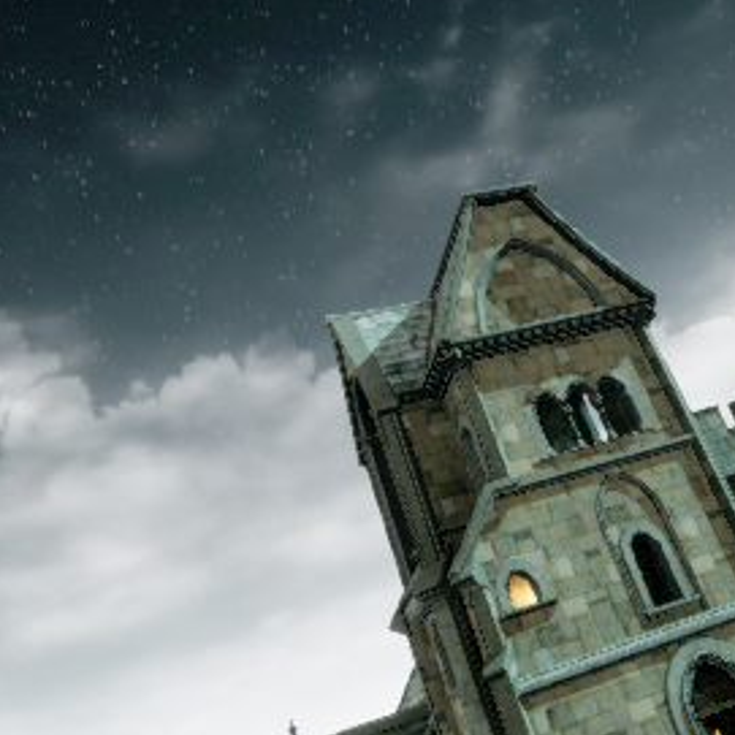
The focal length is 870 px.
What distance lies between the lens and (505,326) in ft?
79.5

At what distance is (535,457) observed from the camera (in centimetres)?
2259

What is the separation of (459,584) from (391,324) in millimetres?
10109

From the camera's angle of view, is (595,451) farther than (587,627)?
Yes

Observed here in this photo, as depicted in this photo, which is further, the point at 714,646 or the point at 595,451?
the point at 595,451

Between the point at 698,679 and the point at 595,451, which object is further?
the point at 595,451

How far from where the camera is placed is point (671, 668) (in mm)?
20243

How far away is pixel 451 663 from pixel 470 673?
0.61 meters

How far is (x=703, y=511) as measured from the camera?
73.4 feet

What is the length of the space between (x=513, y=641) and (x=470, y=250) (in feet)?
35.3

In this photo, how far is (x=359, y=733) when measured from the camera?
1195 inches

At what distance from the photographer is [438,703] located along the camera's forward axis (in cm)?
2526

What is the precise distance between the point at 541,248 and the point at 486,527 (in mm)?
8600

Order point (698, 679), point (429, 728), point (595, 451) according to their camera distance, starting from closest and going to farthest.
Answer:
point (698, 679) < point (595, 451) < point (429, 728)

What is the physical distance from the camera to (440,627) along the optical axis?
2264 cm

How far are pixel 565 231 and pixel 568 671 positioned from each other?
40.1 ft

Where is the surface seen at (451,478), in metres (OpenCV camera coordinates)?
(2.49, 3.09, 24.67)

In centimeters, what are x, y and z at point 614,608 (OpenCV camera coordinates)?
(607, 580, 2101)

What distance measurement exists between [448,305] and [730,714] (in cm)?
1208

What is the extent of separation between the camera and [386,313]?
28801 mm

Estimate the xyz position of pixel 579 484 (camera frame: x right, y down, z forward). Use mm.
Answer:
(5579, 2973, 22364)

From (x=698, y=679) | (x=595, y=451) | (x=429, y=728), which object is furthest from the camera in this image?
(x=429, y=728)

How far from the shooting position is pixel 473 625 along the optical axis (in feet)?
74.1
